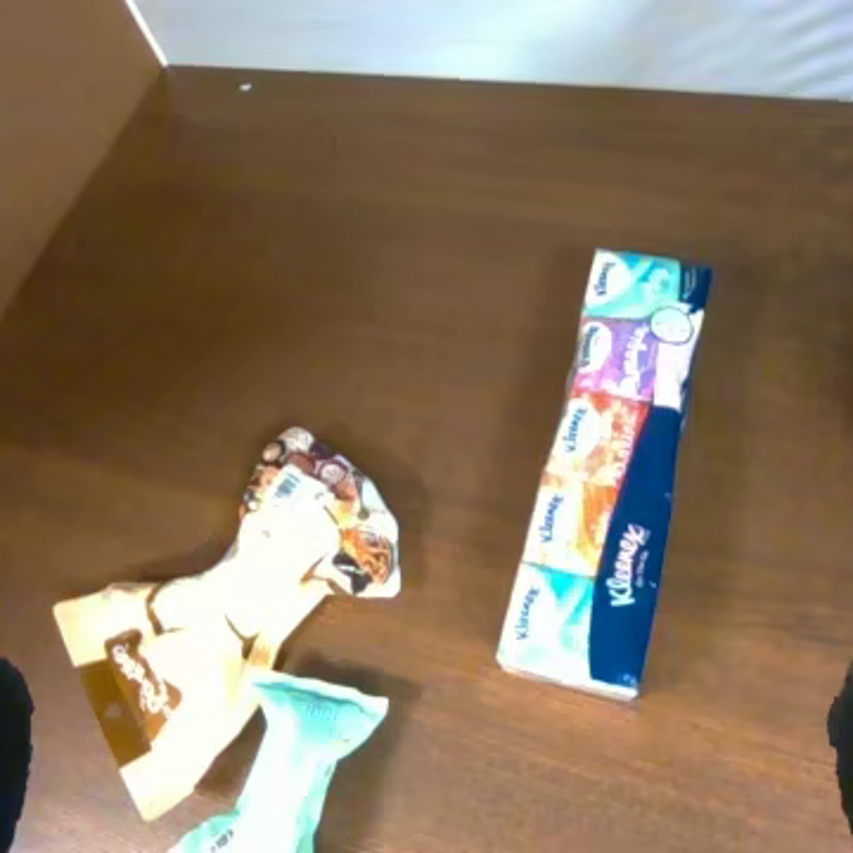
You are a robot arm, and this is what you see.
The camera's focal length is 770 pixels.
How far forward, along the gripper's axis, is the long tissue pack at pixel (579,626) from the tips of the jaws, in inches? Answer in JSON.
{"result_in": 9.4}

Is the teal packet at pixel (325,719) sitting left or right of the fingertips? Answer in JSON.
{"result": "left"}

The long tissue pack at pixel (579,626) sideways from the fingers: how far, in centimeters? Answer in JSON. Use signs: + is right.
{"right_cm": 6.0}

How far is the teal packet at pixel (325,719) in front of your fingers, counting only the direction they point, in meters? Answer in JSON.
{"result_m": 0.242}

